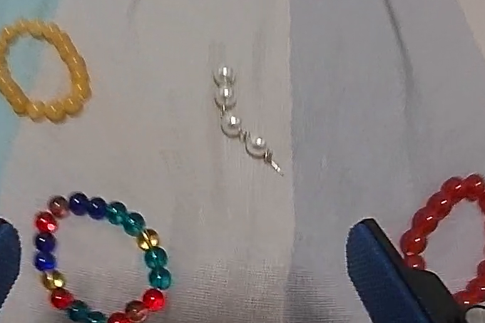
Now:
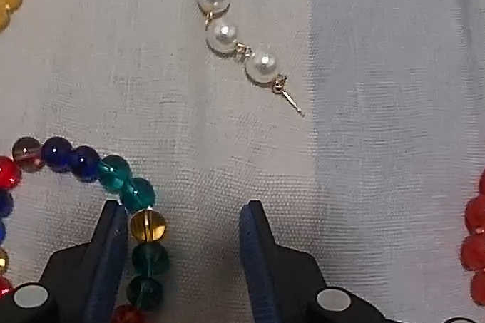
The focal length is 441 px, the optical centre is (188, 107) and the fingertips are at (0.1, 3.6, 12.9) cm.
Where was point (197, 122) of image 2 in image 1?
[213, 183]
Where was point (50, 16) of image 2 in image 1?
[113, 106]
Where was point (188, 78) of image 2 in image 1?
[207, 154]
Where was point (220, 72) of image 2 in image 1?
[229, 148]
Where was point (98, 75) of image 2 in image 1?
[148, 151]
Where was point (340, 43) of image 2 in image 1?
[313, 126]
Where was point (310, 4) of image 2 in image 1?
[292, 98]
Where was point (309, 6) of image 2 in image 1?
[292, 100]
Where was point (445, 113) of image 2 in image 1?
[388, 172]
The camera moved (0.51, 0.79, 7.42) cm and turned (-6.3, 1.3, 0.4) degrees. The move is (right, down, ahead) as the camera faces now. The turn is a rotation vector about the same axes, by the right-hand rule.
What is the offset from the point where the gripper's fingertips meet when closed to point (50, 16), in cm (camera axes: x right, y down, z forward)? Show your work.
In image 1: (113, 106)
Lens distortion: too large to triangulate
Estimated depth ≈ 14.9 cm
Right of the camera ≈ -4.9 cm
Down from the camera ≈ -3.2 cm
Offset = (right, down, depth) - fingertips = (-4.9, -3.2, 14.9) - (0.1, 3.6, 12.9) = (-5.0, -6.8, 2.0) cm
Between the fingers? no
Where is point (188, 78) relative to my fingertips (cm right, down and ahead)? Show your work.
In image 1: (207, 154)
Lens distortion: small
With the camera's turn undone = (207, 154) rotated by (6.3, -1.3, -0.4) degrees = (197, 105)
Parallax in y = 105 - 78 = 27 px
Pixels from centre = 105 - 107 = -2 px
Depth = (focal length · move down - pixels from centre · move ahead) / parallax = (441 · 0.79 - (-2) · 7.42) / 27 = (348.39 - (-14.84)) / 27 = 363.23 / 27 = 13.5 cm
Right of the camera = (x - centre x) · depth / focal length = (188 - 188) · 13.5 / 441 = 0.0 cm
Down from the camera = (y - centre y) · depth / focal length = (78 - 107) · 13.5 / 441 = -0.9 cm
Offset = (right, down, depth) - fingertips = (0.0, -0.9, 13.5) - (0.1, 3.6, 12.9) = (-0.1, -4.5, 0.6) cm
Between the fingers? no
